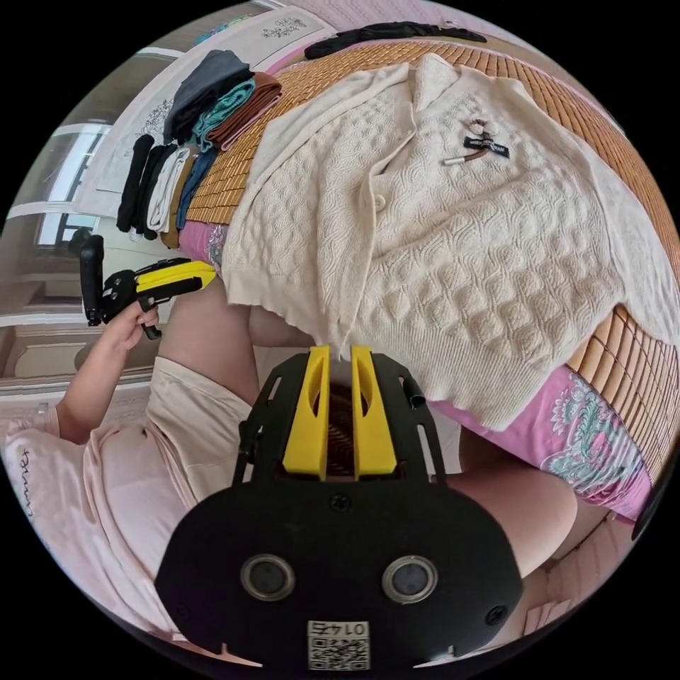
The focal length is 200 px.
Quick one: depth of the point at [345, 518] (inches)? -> It's 1.6 in away.
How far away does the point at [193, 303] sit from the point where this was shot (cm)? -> I'd estimate 33.1 cm.
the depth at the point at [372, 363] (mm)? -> Estimated at 101 mm.
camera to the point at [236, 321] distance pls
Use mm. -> 375 mm or so.
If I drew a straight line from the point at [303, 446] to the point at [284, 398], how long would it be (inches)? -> The distance is about 1.0 in.
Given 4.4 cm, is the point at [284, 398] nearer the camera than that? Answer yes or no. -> No
